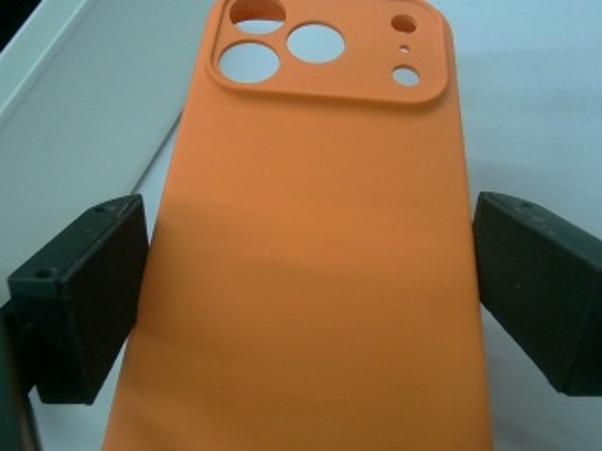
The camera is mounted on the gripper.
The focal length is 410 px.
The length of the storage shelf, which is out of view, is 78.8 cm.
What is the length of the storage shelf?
The storage shelf is 78.8 cm long.
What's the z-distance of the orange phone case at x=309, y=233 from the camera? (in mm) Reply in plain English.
The picture puts the orange phone case at x=309, y=233 at a depth of 90 mm.
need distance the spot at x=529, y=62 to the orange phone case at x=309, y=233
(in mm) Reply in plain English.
A straight line from the spot at x=529, y=62 to the orange phone case at x=309, y=233 would be 149 mm long.
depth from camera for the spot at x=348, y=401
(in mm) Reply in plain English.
As far as I can tell, the spot at x=348, y=401 is 80 mm from the camera.
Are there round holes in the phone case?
Yes, there are.
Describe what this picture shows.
An orange phone case with camera cutouts sits between two dark gripper jaws above a pale surface.
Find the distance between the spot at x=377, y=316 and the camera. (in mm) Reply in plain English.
The camera's distance to the spot at x=377, y=316 comes out to 85 mm.
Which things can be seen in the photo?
An orange phone case, two dark gripper jaws and a pale surface are in view.
